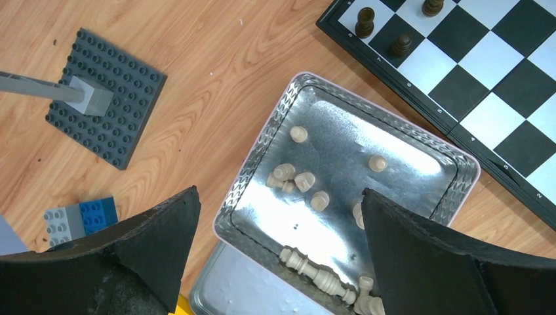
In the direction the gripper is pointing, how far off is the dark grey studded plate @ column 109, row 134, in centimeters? 15.8 centimeters
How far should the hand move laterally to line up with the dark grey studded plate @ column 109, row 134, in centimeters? Left by 21.0 centimeters
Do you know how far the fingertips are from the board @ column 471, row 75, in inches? 8.2 inches
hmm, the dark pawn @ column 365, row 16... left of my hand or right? Right
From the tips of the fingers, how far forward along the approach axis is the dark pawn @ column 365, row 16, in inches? 6.1 inches
